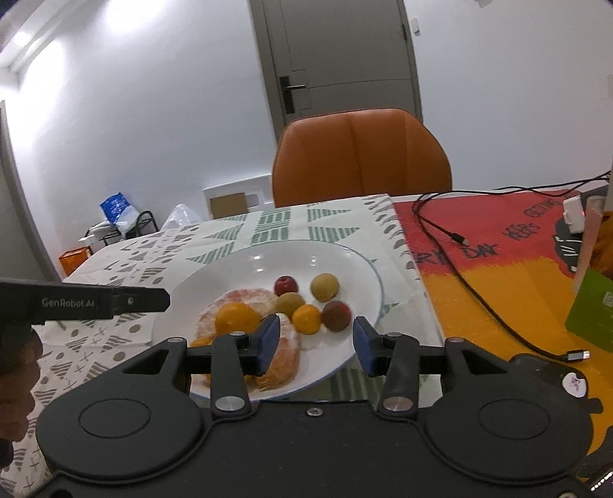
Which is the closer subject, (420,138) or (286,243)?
(286,243)

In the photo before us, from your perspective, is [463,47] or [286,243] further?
[463,47]

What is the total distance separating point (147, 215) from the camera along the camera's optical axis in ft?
5.935

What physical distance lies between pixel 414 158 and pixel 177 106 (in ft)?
5.030

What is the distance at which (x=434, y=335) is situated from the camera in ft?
0.643

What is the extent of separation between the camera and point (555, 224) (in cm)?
33.3

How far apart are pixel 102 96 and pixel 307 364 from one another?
88.93 inches

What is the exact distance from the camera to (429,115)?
4.595ft

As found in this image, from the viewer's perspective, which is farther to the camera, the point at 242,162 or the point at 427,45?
the point at 242,162

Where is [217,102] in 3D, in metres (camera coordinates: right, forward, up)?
(-0.592, 1.491, 0.916)

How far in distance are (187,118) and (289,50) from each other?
0.752 m

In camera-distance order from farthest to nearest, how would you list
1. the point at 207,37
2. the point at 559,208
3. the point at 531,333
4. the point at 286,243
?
1. the point at 207,37
2. the point at 559,208
3. the point at 286,243
4. the point at 531,333

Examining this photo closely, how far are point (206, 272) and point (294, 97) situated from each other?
1.503 m

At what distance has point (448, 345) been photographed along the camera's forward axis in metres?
0.084

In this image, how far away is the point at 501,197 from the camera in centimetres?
44.7

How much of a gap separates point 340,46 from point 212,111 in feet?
2.821

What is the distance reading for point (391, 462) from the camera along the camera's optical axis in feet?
0.129

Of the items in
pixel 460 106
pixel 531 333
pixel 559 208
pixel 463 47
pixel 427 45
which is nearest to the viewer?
pixel 531 333

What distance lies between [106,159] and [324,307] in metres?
2.203

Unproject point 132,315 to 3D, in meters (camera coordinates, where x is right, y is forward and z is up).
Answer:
(-0.235, 0.308, -0.081)

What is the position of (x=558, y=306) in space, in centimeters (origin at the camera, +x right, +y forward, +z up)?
(24.5, 20.7, -5.4)

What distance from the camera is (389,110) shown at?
0.741 meters

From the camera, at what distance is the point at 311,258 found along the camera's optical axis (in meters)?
0.305
